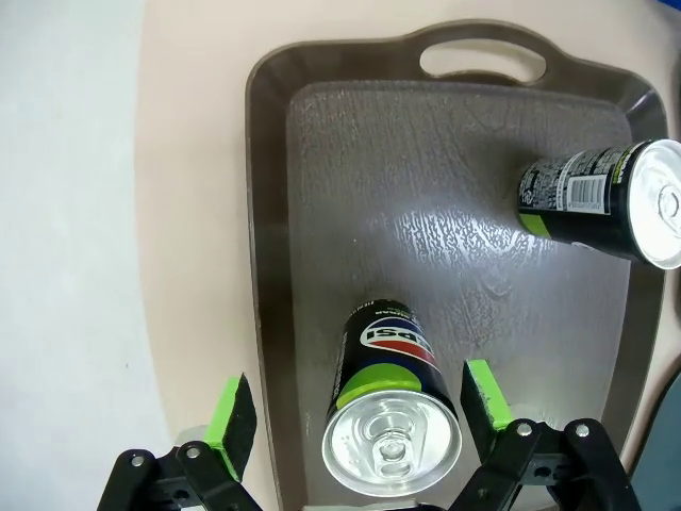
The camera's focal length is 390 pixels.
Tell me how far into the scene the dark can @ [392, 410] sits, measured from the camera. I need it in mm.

126mm

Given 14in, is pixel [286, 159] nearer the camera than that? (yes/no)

yes

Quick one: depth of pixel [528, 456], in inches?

3.5in

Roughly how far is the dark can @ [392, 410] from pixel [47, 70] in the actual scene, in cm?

35.0cm

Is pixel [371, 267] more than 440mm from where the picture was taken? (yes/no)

no

